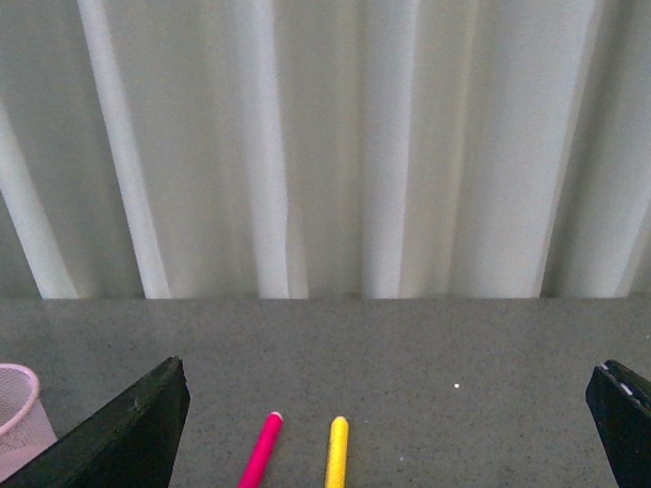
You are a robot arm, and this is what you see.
In the wrist image, what vertical offset does the pink pen at (248, 486) have from the end effector's pointing axis? No need to be exact.

Down by 28 centimeters.

Along the approach vector, what's the offset from the TCP to the pink pen at (248, 486)? No need to be exact.

17 centimeters.

Camera view: the pink pen at (248, 486) left or right of the gripper?

Left.

